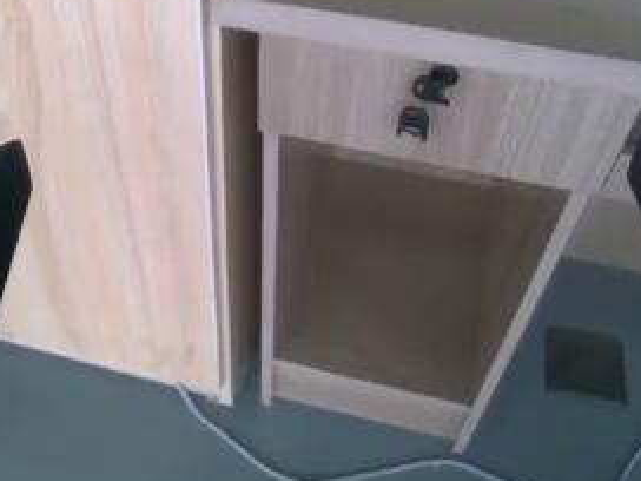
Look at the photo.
Input: Between the spot at column 446, row 310 and the spot at column 576, row 423, how far is it in cm? No need to be exact.
Output: roughly 25 cm
Input: Looking from the camera, how much further away is the spot at column 578, row 326 than the spot at column 550, row 255 in cm? No need to be exact.
Output: That's about 46 cm.
Input: What's the z-distance of the spot at column 446, row 310 from the camera in cm? No need to be exact.
Output: 107 cm.
Input: Can you measure the spot at column 481, row 55 to the spot at column 364, row 189 in cm? No need to be exact.
Output: It comes to 62 cm.
Input: Work out which of the spot at column 481, row 55 and the spot at column 576, row 423 is closer to the camera.
Output: The spot at column 481, row 55 is in front.
